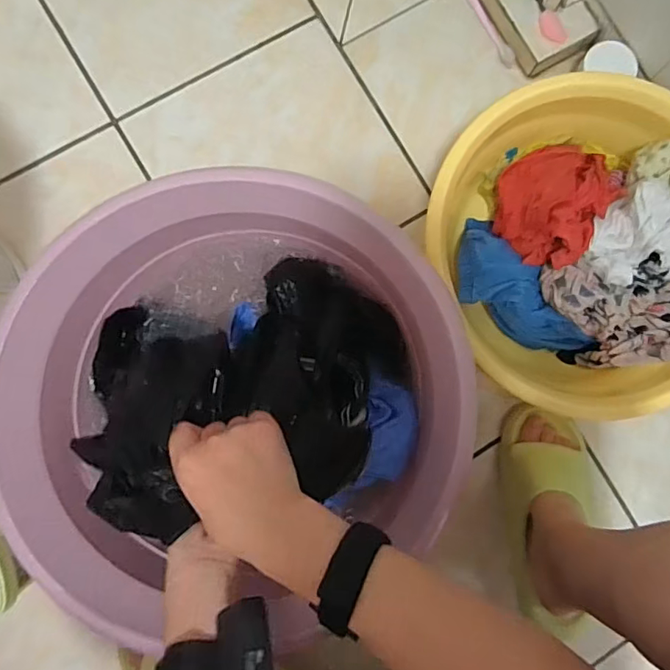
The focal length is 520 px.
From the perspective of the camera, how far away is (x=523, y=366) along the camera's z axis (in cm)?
69.0

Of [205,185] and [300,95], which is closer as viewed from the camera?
[205,185]

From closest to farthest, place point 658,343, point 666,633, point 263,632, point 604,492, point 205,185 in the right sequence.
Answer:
point 666,633 < point 263,632 < point 205,185 < point 658,343 < point 604,492

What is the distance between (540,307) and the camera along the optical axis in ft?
1.99

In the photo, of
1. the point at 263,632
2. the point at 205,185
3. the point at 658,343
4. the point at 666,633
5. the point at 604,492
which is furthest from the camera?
the point at 604,492

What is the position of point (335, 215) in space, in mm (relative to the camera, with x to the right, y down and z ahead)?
(4, -123, 534)

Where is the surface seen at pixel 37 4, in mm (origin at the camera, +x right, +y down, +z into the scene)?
(-381, -435, 720)

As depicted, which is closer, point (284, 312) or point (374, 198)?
point (284, 312)

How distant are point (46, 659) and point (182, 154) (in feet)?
2.12

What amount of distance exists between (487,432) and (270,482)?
0.39 m

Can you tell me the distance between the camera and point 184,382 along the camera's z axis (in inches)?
17.89

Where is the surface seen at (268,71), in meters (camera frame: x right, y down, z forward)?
(-0.084, -0.355, 0.704)

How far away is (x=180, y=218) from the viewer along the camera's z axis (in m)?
0.54

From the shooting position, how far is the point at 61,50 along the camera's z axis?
0.72 m

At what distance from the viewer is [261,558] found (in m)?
0.35

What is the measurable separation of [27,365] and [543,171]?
1.882ft

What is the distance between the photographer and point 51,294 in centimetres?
53.4

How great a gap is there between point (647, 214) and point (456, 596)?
0.45 metres

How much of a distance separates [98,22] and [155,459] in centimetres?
61.1

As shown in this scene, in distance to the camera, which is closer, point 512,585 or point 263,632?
point 263,632

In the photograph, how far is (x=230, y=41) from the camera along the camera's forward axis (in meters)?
0.71

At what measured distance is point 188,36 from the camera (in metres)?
0.71

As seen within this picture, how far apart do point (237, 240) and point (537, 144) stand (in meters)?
0.40
